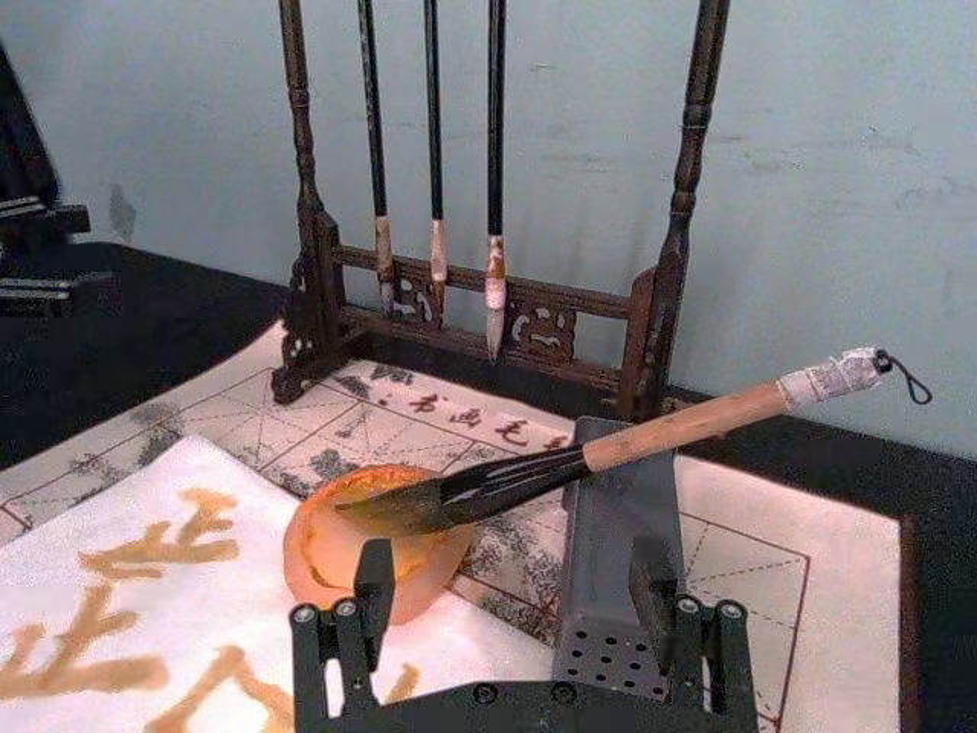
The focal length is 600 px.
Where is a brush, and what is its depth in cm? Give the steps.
Location: (473, 495)
Opposite edges: (362, 526), (890, 367)
Size in the image = √((890 - 362)² + (526 - 367)²) = 551 px
Real size ≈ 23.5 cm
Distance from the camera = focal length · real size / size in the image = 600 · 23.5 / 551 = 25.6 cm
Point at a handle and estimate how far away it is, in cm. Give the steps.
Location: (852, 373)
Opposite edges: (583, 455), (877, 363)
Size in the image = √((877 - 583)² + (455 - 363)²) = 308 px
Real size ≈ 11.2 cm
Distance from the camera = focal length · real size / size in the image = 600 · 11.2 / 308 = 21.8 cm
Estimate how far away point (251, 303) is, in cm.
62.7
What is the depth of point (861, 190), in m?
0.35
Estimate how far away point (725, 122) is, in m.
0.38
